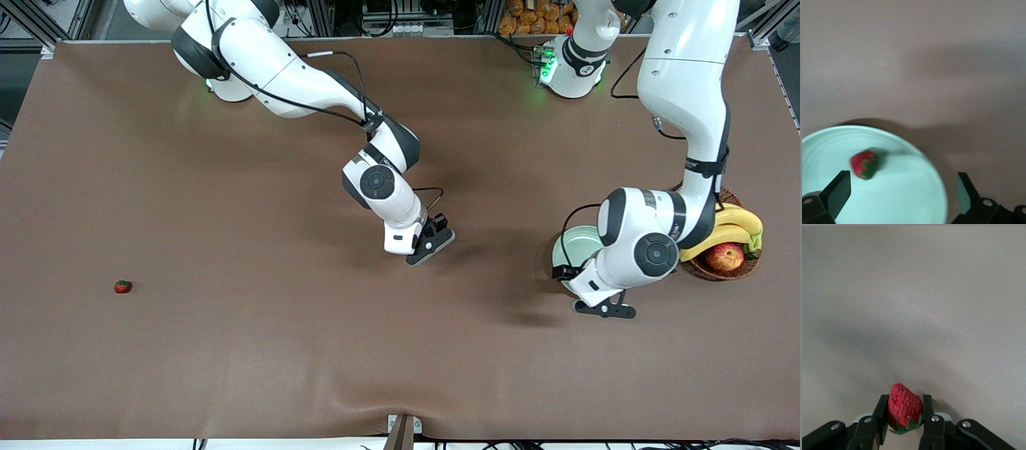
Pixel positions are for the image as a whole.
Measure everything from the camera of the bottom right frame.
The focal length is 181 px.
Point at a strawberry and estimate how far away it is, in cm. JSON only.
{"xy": [904, 409], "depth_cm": 13.2}
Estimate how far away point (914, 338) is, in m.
0.181
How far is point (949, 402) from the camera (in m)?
0.165
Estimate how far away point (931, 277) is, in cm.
18.5
